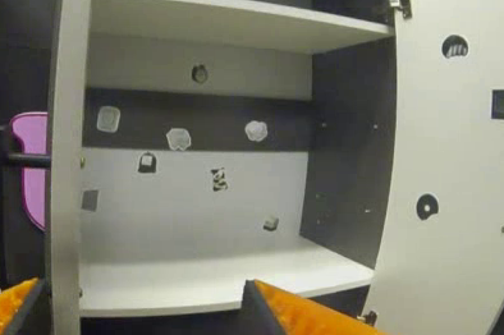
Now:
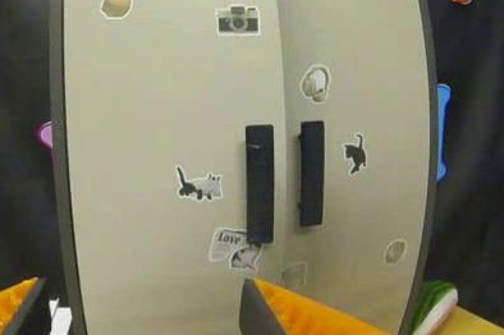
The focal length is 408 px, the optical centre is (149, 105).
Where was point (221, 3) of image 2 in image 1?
moved
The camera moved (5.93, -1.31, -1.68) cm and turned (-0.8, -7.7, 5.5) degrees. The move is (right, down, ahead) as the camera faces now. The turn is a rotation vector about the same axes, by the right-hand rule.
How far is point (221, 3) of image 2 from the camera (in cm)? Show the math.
In image 1: it moved, so can't triangulate
Estimated depth: about 40.5 cm
